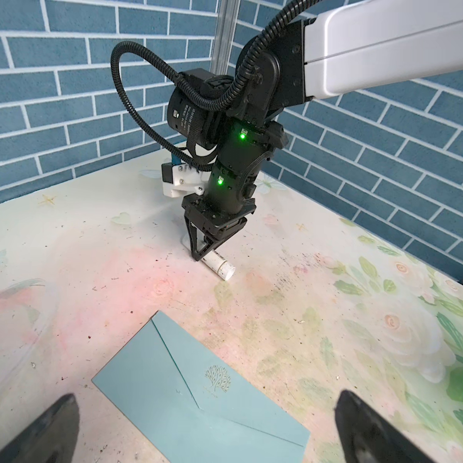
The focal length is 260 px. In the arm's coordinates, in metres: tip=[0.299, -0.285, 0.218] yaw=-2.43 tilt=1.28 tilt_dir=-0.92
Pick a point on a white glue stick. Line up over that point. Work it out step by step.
White glue stick: at (213, 259)
Spot straight below the gripper: below the image
Gap right in the image ≈ 0.055 m
Gap up in the image ≈ 0.264 m
Image right, in the arm's axes = (cos(yaw), sin(yaw)) = (cos(-2.43), sin(-2.43)) = (-0.757, -0.653)
Image up, in the arm's axes = (-sin(yaw), cos(yaw)) = (0.653, -0.757)
Move = gap right * image right + gap up * image up = 0.055 * (-0.757, -0.653) + 0.264 * (0.653, -0.757) = (0.131, -0.236) m
New position = tip + move = (0.299, -0.285) + (0.131, -0.236) = (0.430, -0.521) m
Length of the move = sqrt(0.131^2 + (-0.236)^2) = 0.270 m
Lined up before the move (within 0.02 m)? 0.270 >= 0.02, so no
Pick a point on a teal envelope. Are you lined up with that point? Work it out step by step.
Teal envelope: at (198, 410)
Spot straight below the gripper: below the image
Gap right in the image ≈ 0.034 m
Gap up in the image ≈ 0.063 m
Image right, in the arm's axes = (cos(yaw), sin(yaw)) = (cos(-2.43), sin(-2.43)) = (-0.757, -0.653)
Image up, in the arm's axes = (-sin(yaw), cos(yaw)) = (0.653, -0.757)
Move = gap right * image right + gap up * image up = 0.034 * (-0.757, -0.653) + 0.063 * (0.653, -0.757) = (0.015, -0.070) m
New position = tip + move = (0.299, -0.285) + (0.015, -0.070) = (0.314, -0.355) m
Length of the move = sqrt(0.015^2 + (-0.070)^2) = 0.072 m
Lined up (within 0.02 m)? 0.072 >= 0.02, so no
